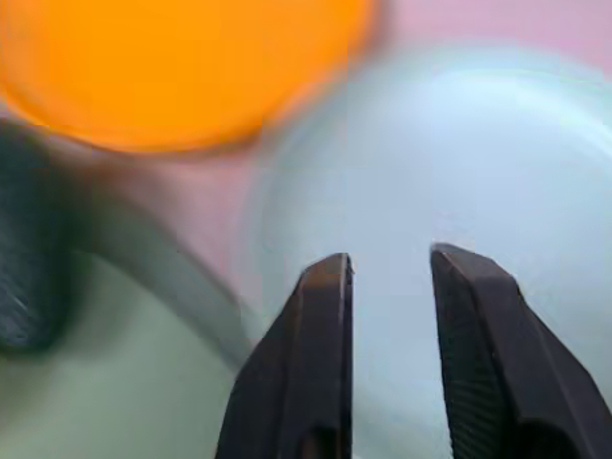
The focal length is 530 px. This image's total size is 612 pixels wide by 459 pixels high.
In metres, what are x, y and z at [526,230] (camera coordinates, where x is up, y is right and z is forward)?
(-0.001, 0.092, 0.214)

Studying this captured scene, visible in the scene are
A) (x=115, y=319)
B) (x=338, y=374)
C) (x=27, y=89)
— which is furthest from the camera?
(x=27, y=89)

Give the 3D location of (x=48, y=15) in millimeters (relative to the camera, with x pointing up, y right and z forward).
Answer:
(113, -136, 285)

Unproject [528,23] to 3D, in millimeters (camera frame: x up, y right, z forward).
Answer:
(108, 117, 267)

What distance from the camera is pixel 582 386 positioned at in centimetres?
6.2

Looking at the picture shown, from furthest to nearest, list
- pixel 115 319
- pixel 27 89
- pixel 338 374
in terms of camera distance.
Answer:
pixel 27 89
pixel 115 319
pixel 338 374

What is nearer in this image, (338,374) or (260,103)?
(338,374)

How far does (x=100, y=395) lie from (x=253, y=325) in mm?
58

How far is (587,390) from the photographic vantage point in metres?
0.062

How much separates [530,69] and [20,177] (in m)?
0.215

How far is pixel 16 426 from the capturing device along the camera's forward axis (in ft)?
0.610

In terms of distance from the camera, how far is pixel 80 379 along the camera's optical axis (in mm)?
193

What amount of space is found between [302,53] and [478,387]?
0.221m

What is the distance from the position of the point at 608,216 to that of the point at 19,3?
1.006 ft

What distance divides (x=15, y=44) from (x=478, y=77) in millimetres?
227

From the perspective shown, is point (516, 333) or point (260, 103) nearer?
point (516, 333)

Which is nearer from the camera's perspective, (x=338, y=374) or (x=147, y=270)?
(x=338, y=374)

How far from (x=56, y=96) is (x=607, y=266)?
0.853 feet

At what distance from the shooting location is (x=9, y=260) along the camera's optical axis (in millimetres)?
183

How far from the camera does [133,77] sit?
0.869ft

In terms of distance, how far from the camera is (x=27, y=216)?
186 mm

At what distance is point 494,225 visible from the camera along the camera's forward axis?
0.216 meters

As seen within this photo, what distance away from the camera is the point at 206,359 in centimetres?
19.4
